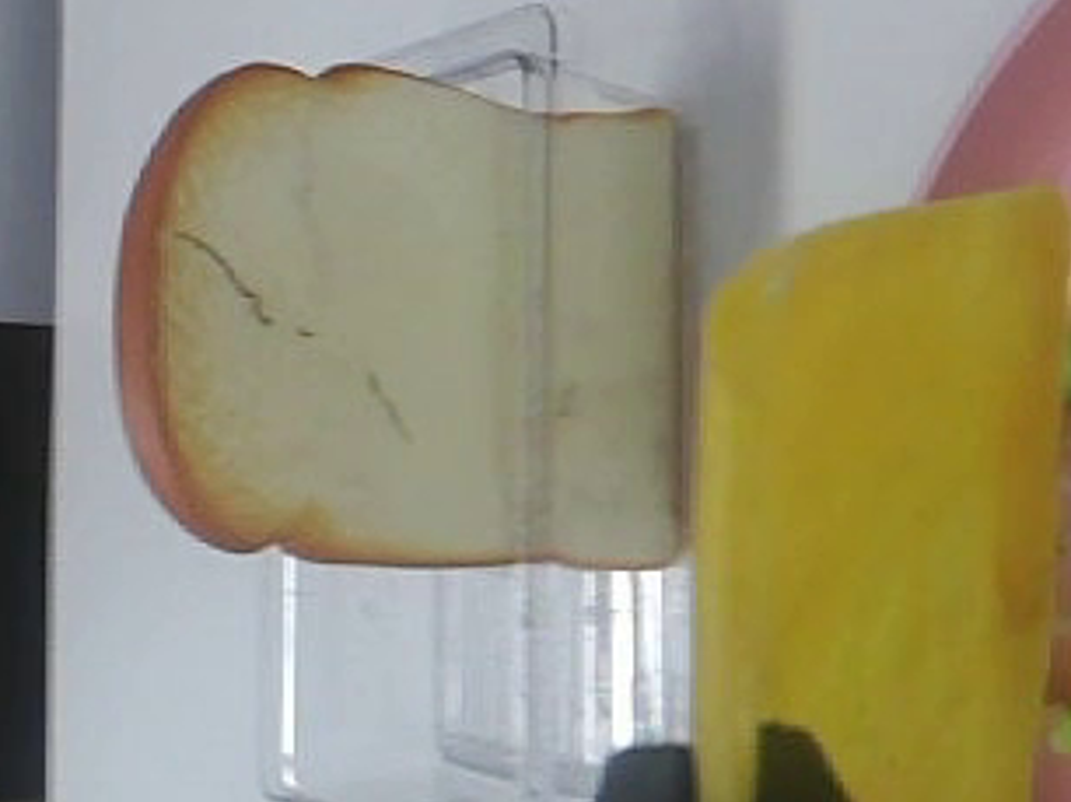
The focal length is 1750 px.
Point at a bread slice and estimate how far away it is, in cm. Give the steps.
Pixel: (337, 330)
Edges: (396, 562), (404, 75)
Size in pixels = sqrt((404 - 396)**2 + (562 - 75)**2) = 487 px
True size ~ 10.1 cm
Distance = focal length * true size / size in pixels = 1750 * 10.1 / 487 = 36.3 cm
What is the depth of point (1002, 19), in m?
0.342
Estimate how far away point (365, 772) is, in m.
0.518
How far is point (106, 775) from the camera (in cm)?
71.2
